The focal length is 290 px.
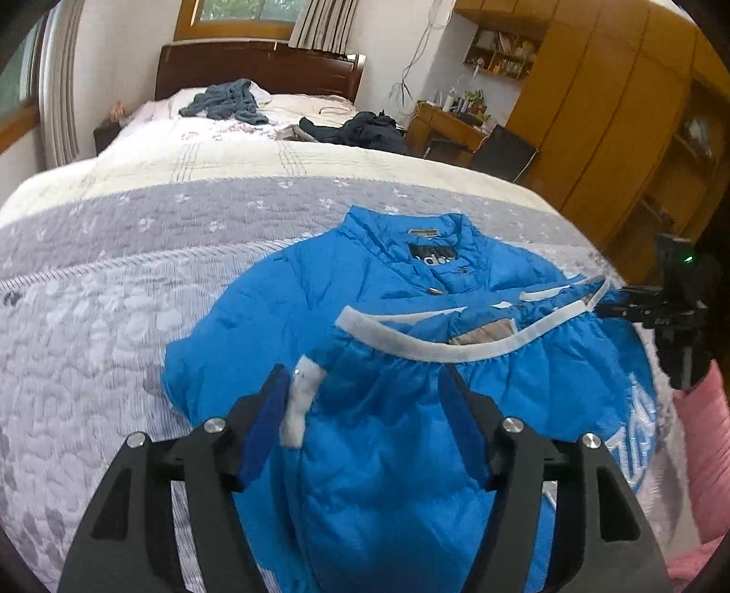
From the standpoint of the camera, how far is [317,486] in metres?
0.098

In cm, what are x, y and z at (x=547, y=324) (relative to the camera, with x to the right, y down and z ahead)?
(13.3, 2.0, 17.9)

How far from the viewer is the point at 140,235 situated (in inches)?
8.50

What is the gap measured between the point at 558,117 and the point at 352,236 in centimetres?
193.7

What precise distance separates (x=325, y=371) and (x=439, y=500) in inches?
3.14

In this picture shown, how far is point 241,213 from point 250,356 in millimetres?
201

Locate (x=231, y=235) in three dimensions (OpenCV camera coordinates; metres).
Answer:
(-0.130, -0.060, 0.254)

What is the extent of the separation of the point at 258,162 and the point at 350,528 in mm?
434

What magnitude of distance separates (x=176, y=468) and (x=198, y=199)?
30.5 cm

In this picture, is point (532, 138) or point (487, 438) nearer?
point (487, 438)

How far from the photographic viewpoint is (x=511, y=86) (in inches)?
77.82

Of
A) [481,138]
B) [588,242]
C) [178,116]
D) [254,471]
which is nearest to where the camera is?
[254,471]

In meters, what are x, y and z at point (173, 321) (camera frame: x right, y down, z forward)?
(-0.140, 0.018, 0.176)

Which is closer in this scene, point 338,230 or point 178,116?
point 338,230

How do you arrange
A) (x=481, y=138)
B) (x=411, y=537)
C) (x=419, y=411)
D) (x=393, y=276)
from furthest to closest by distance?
(x=481, y=138) > (x=393, y=276) > (x=419, y=411) > (x=411, y=537)

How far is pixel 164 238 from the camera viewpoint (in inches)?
8.83

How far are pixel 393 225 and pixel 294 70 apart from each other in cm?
246.3

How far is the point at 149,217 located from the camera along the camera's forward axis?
236mm

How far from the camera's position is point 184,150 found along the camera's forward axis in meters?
0.353

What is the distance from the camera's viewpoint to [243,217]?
27.7 cm

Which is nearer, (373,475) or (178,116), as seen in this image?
(373,475)

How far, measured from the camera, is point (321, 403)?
0.118m

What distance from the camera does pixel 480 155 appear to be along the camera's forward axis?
1780mm
